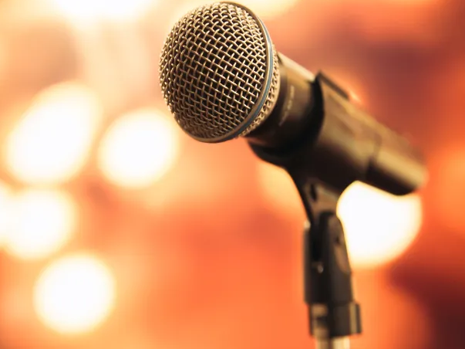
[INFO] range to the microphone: 24 cm.
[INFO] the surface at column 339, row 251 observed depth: 26 cm.
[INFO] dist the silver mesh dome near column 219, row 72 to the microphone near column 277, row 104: 3 cm.
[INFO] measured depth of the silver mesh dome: 22 cm.
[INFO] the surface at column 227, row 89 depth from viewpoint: 22 cm.
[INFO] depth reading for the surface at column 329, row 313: 25 cm.
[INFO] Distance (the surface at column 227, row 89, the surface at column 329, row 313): 10 cm.
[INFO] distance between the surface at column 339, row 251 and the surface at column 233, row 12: 11 cm.
